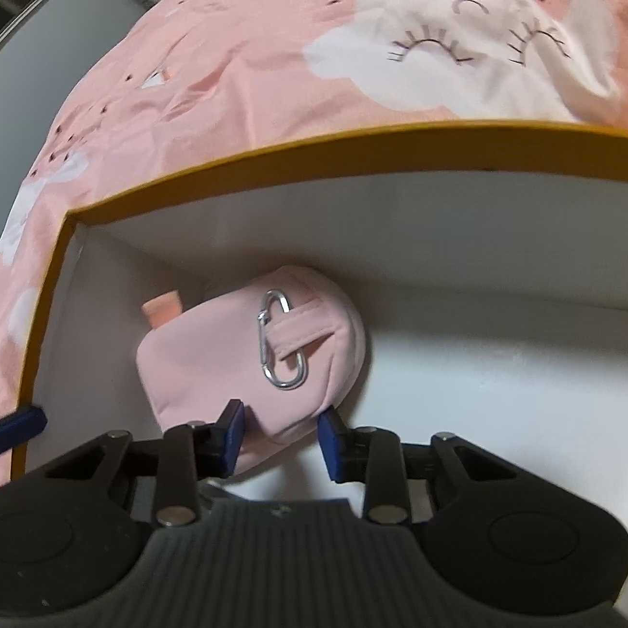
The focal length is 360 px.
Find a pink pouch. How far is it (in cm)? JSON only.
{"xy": [198, 361], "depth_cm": 15.9}
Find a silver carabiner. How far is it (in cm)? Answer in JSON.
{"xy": [274, 295], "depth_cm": 14.5}
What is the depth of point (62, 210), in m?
0.297
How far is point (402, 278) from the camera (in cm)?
15.6
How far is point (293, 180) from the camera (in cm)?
9.5
